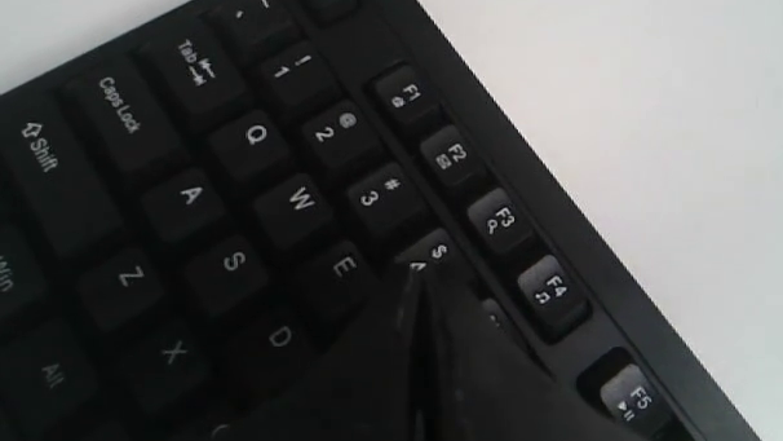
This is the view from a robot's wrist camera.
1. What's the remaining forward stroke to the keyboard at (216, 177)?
4 centimetres
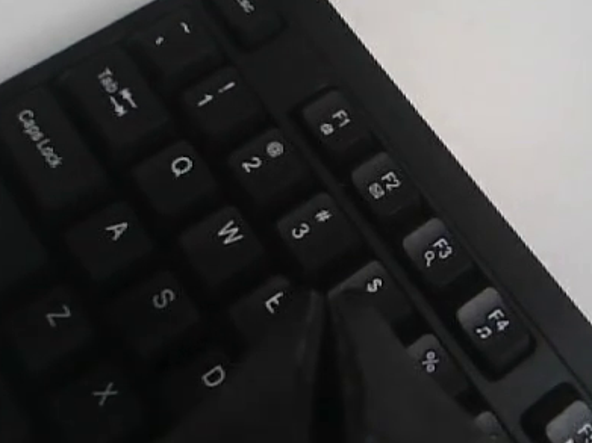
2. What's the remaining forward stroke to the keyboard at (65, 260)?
4 centimetres
